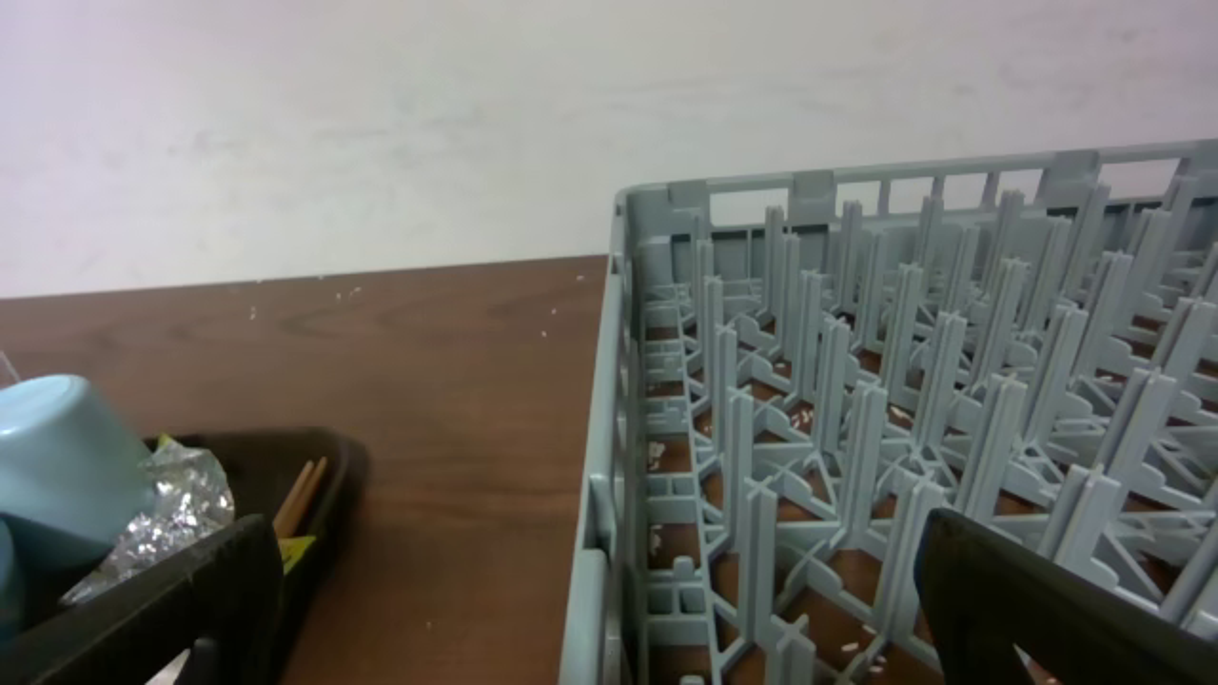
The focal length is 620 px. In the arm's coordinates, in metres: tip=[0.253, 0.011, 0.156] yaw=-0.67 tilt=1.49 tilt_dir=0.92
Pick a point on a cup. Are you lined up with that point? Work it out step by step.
Cup: at (73, 482)
Where the gripper would land, going straight down: below the image
Error right in the image ≈ -0.274 m
Error up in the image ≈ 0.156 m
Image right, in the arm's axes = (cos(yaw), sin(yaw)) = (cos(-0.67), sin(-0.67)) = (0.784, -0.621)
Image up, in the arm's axes = (-sin(yaw), cos(yaw)) = (0.621, 0.784)
Move = error right × image right + error up × image up = -0.274 × (0.784, -0.621) + 0.156 × (0.621, 0.784) = (-0.118, 0.292) m
New position = tip + move = (0.253, 0.011) + (-0.118, 0.292) = (0.135, 0.303) m
Length of the move = √((-0.118)² + 0.292²) = 0.315 m
Lined up (within 0.02 m)? 0.315 ≥ 0.02, so no
